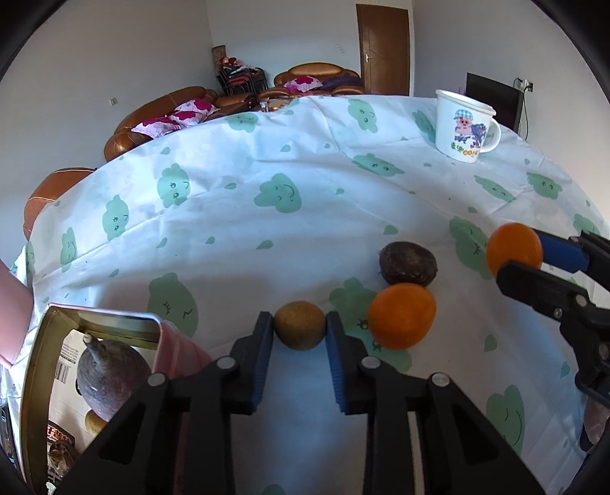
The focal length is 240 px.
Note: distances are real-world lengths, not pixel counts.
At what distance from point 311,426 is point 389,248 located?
0.367 feet

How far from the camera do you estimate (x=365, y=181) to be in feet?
0.698

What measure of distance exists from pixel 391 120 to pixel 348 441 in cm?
39.3

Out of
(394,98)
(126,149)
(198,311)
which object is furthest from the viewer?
(126,149)

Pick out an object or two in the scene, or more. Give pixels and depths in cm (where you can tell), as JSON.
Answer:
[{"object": "tablecloth", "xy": [267, 236], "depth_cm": 18.6}, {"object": "large dark pointed fruit", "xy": [111, 377]}, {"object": "small brown fruit", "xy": [300, 330], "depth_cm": 10.8}, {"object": "dark round fruit", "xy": [409, 264], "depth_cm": 12.5}]

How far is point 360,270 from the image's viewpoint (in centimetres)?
15.5

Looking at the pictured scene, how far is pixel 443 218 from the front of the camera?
166mm

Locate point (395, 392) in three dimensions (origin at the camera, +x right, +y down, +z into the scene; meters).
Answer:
(0.031, 0.042, 0.061)

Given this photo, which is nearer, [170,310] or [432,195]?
[170,310]

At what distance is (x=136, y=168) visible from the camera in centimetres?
23.7

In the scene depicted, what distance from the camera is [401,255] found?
0.430 ft

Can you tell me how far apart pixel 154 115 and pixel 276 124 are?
2.709 metres

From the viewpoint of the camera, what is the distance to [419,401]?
61 millimetres

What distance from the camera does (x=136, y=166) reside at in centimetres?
23.7

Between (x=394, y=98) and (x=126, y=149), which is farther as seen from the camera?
(x=126, y=149)

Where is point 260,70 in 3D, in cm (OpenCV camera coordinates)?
(-64.7, -329.8, 299.9)

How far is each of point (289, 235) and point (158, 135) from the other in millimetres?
2283

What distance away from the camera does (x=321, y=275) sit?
0.512ft
